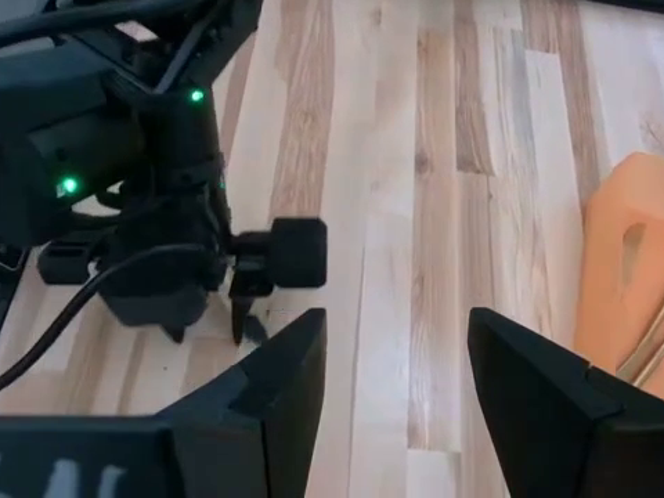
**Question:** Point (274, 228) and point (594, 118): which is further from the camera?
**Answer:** point (594, 118)

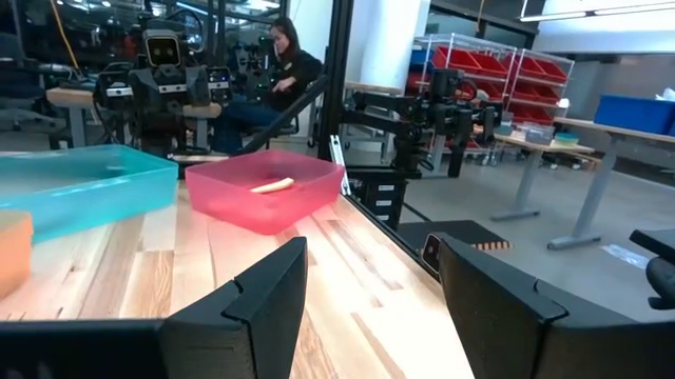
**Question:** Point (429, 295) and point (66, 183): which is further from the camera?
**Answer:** point (66, 183)

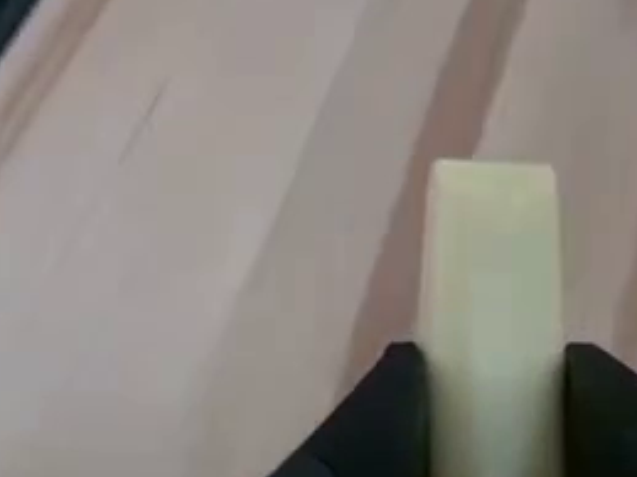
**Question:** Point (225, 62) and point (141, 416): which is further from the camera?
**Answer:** point (225, 62)

